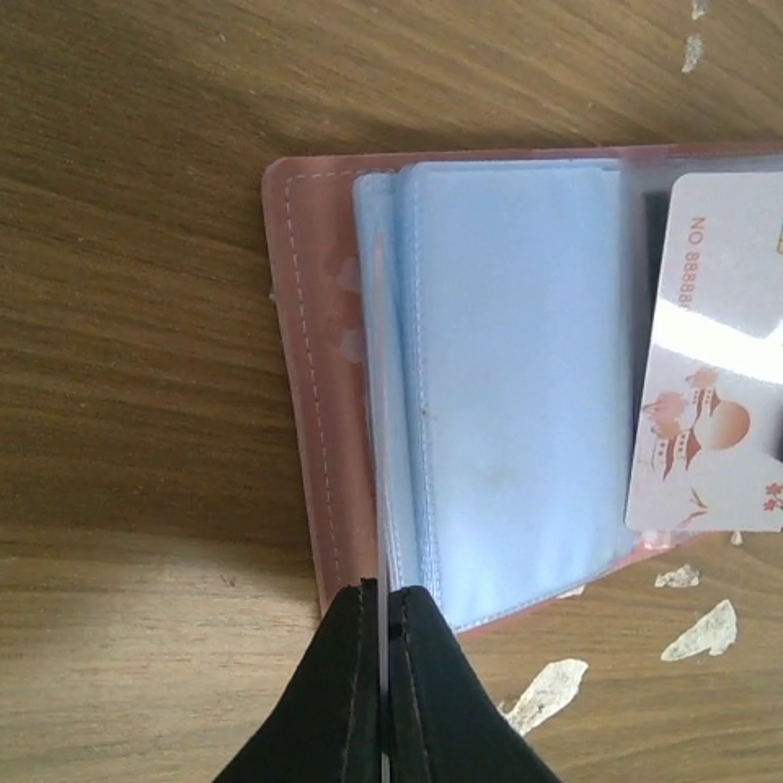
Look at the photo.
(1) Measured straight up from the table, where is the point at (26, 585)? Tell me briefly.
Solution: It's 0.000 metres up.
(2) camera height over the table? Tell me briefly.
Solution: It's 0.115 metres up.
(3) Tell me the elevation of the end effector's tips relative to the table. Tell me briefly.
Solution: The drop is 0.037 metres.
